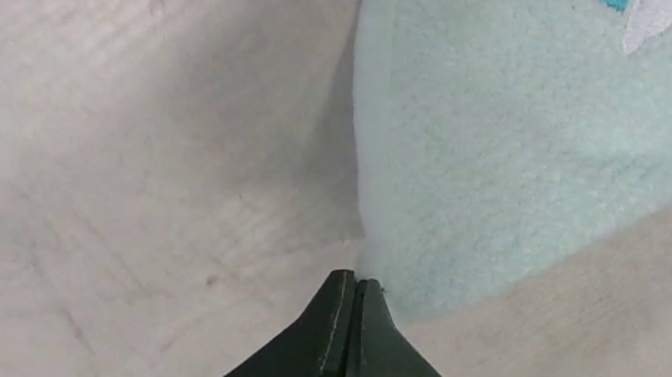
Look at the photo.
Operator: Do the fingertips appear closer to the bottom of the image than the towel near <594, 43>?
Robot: Yes.
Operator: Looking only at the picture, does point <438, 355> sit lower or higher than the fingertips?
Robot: Lower.
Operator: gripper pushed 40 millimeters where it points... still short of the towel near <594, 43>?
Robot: Yes.
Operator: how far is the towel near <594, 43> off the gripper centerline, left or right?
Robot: 0.069 meters right.
